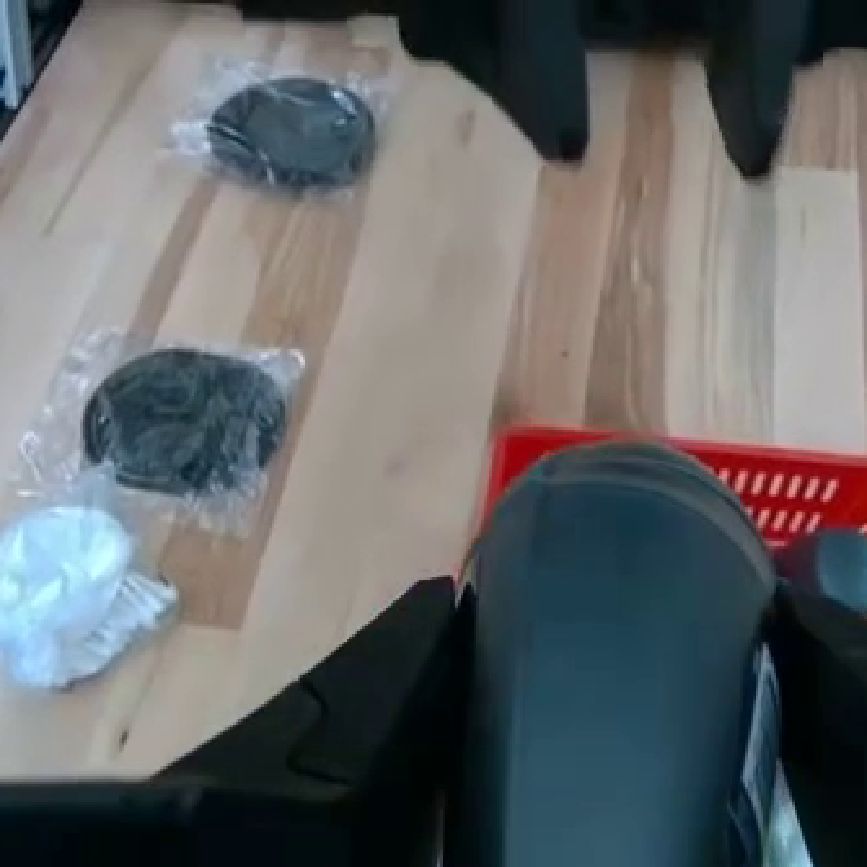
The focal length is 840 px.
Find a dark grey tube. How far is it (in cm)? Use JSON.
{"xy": [609, 560], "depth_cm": 9.1}
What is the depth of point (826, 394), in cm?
39.8
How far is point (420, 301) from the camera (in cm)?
42.8
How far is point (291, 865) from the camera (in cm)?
4.9
